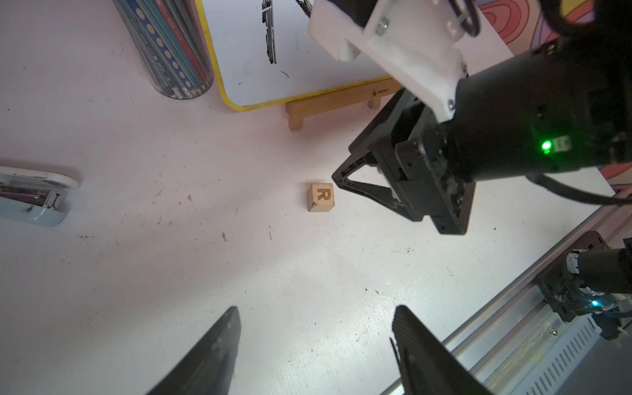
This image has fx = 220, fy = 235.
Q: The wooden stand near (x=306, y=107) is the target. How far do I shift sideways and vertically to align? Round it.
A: Left: 0.01 m; up: 0.05 m
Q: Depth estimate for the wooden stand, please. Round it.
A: 0.29 m
